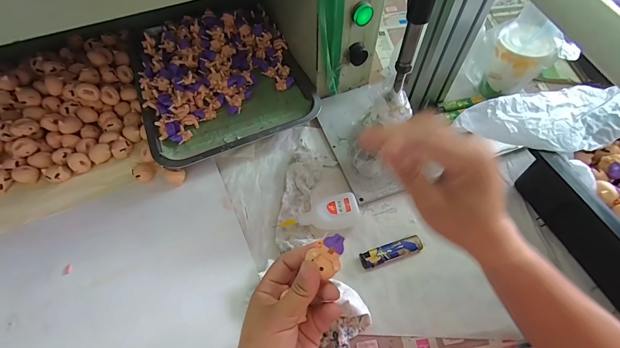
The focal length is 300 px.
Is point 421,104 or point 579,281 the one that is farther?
point 421,104

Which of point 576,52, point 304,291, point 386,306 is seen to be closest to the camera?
point 304,291

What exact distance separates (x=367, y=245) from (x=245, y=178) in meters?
0.198

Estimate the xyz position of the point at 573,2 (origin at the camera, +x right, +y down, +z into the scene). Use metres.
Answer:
(0.136, -0.088, 0.152)

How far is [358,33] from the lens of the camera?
43.7cm

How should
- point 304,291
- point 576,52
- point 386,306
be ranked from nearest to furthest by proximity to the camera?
point 304,291
point 386,306
point 576,52

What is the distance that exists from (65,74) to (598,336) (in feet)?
2.319

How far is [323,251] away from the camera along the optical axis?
0.263 meters

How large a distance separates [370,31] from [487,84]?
21.2 centimetres

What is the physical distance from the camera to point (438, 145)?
0.707 feet

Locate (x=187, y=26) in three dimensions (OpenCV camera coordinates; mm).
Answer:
(-211, -253, 506)

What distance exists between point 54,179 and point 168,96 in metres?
0.193

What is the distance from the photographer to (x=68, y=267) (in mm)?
372

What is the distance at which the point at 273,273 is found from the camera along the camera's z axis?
288 millimetres

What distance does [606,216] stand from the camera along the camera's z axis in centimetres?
30.2

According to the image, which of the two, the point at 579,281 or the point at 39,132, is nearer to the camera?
the point at 579,281

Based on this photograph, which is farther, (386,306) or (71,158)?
(71,158)

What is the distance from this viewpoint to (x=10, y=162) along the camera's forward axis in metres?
0.421

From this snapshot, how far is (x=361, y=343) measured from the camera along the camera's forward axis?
0.332 metres

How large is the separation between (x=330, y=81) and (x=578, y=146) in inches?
12.99

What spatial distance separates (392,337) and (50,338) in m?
0.380

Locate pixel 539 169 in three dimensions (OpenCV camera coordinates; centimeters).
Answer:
(27.7, -0.6, 35.7)

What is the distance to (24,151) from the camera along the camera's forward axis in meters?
0.416
